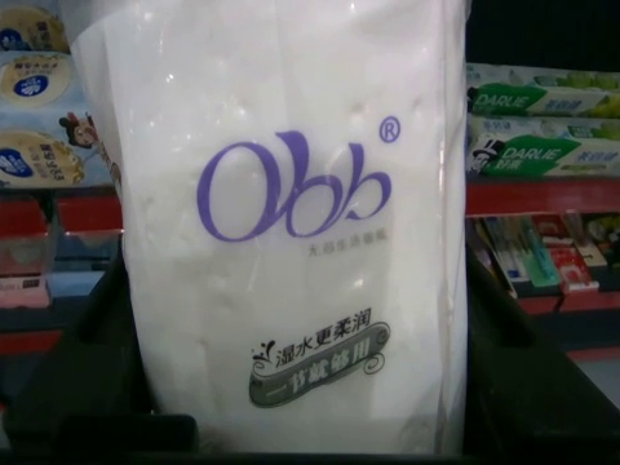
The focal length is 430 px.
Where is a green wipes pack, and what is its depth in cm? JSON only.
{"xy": [532, 147], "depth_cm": 42.5}
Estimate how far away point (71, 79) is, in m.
0.327
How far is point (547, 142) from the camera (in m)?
0.421
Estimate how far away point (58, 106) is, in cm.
31.7
